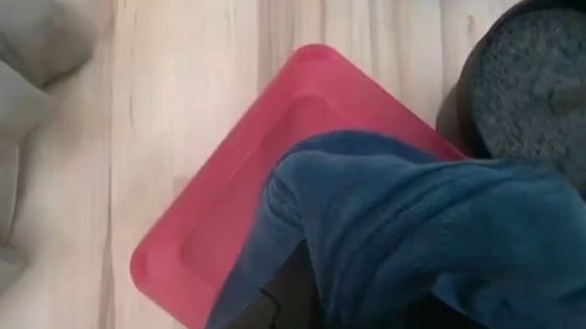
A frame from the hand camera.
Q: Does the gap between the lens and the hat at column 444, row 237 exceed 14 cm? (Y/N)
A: N
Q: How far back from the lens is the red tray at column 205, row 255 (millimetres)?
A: approximately 296 mm
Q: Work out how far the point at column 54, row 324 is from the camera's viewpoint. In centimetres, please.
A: approximately 28.9 cm
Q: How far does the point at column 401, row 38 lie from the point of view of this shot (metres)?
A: approximately 0.322 m
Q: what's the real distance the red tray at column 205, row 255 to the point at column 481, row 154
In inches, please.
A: approximately 7.9 in
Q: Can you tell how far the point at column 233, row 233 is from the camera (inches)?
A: approximately 11.8 in
